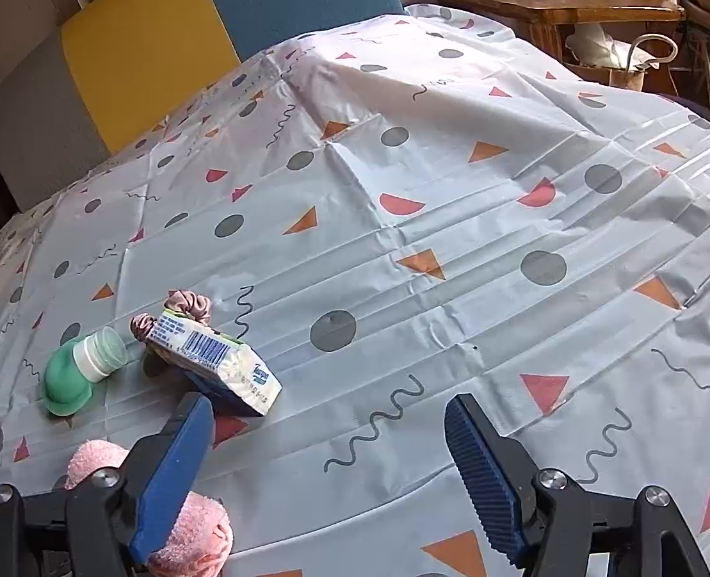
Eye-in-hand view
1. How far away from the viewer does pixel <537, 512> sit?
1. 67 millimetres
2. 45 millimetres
1
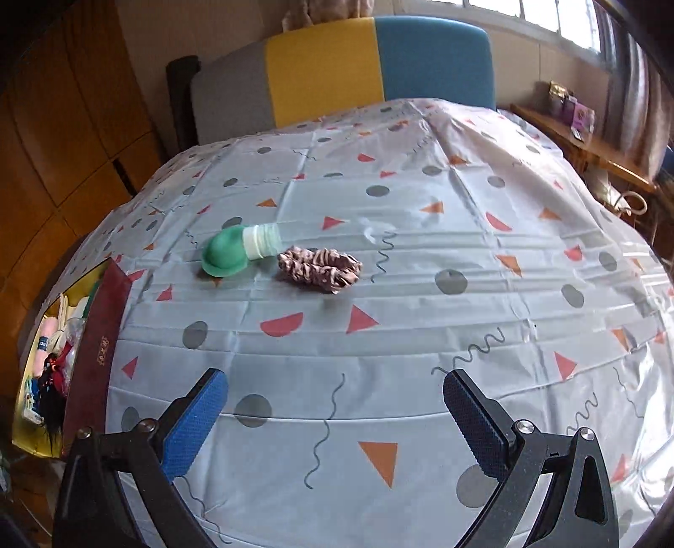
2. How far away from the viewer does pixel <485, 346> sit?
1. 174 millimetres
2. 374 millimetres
1
